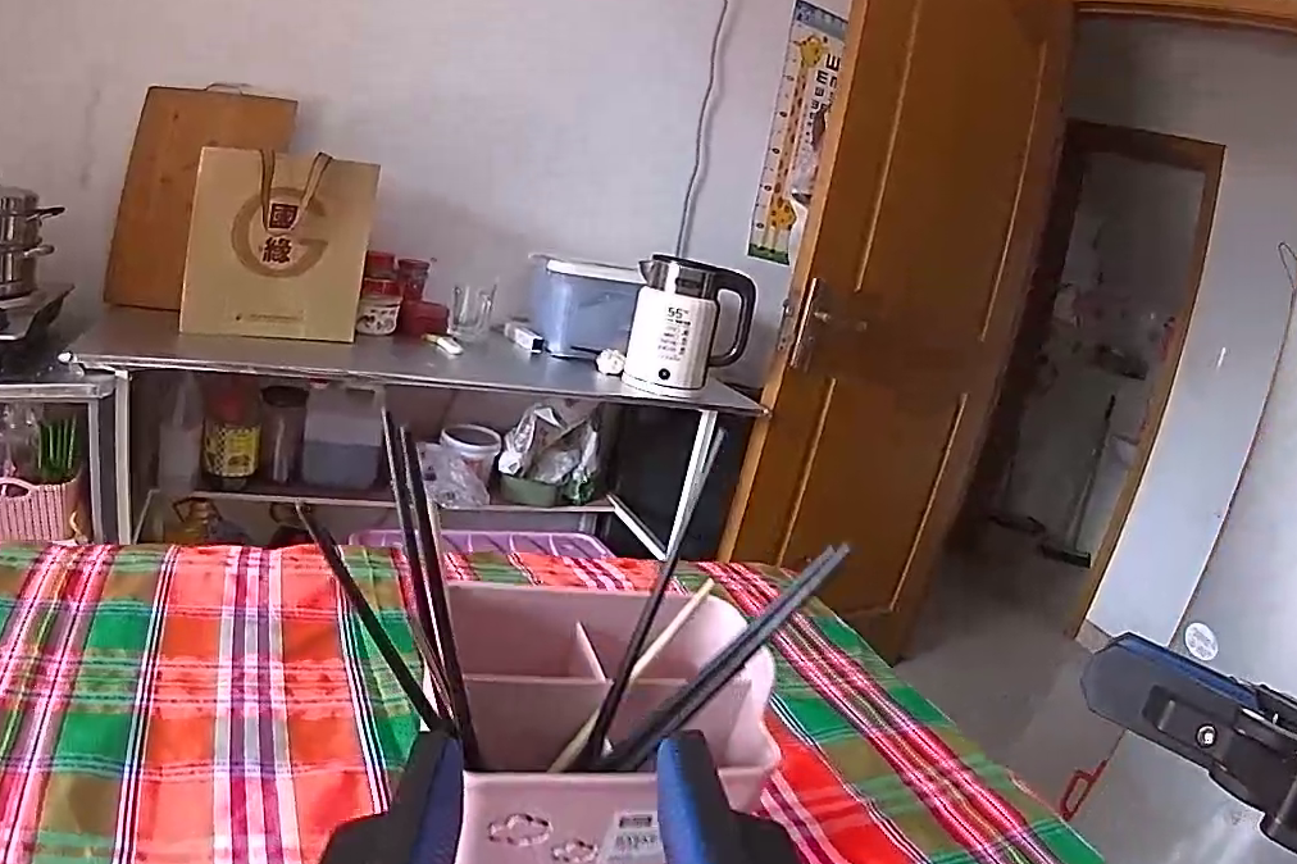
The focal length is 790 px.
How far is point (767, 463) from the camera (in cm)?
151.9
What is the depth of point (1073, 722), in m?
2.080
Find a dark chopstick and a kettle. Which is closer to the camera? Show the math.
Dark chopstick: at (700, 691), depth ≈ 28.8 cm
Kettle: at (672, 355), depth ≈ 132.5 cm
Compare the depths: 28.8 < 132.5
Answer: dark chopstick
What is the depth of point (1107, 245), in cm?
287.2
